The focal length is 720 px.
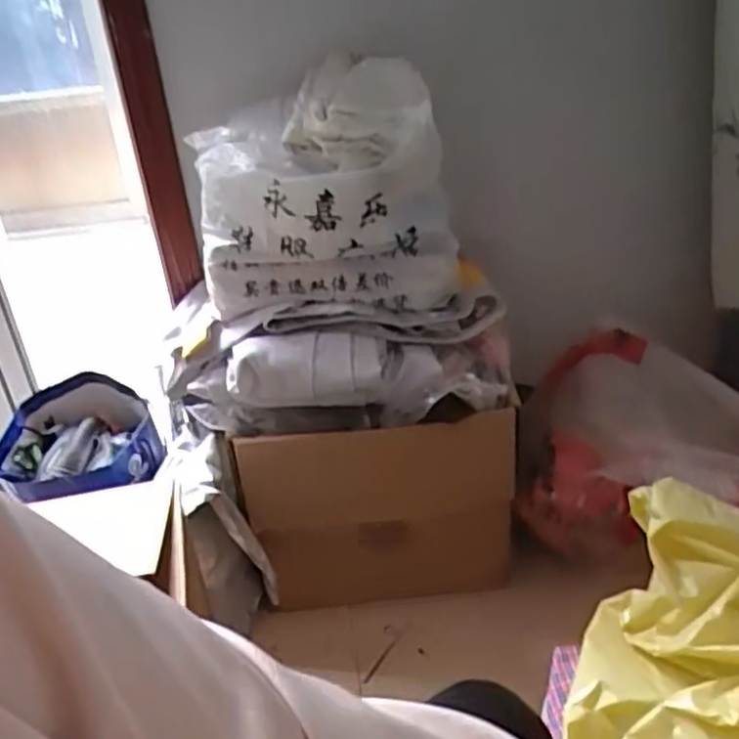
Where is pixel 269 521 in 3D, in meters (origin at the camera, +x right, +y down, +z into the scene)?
(-0.147, 0.223, 1.054)

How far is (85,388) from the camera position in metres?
1.275

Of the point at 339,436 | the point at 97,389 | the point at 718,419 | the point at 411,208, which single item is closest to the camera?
the point at 411,208

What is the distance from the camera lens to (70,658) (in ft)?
0.655

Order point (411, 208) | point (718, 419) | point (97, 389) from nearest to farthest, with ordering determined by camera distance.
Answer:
point (411, 208)
point (718, 419)
point (97, 389)

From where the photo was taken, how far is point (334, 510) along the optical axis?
104.0 cm

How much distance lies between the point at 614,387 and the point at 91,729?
42.01 inches

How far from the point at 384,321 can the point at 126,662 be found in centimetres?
83.9

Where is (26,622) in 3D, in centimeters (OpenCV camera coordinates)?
(-9.2, 6.8, 19.3)

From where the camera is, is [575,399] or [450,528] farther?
[575,399]

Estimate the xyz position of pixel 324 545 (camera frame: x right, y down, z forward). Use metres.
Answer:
(-0.068, 0.264, 1.074)

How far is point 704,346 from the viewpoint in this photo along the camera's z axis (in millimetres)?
1276

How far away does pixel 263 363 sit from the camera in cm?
97.5

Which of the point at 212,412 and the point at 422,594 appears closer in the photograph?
the point at 212,412

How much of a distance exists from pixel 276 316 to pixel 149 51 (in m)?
0.633

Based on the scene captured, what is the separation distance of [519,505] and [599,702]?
0.565m

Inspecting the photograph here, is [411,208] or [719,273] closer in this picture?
[411,208]

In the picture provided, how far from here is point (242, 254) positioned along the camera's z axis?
3.345ft

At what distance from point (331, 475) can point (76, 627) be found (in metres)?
0.826

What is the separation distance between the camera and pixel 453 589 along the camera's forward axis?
47.01 inches

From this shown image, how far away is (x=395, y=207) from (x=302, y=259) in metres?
0.157

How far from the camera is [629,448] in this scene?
0.981 meters

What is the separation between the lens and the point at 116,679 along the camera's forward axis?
0.208 m
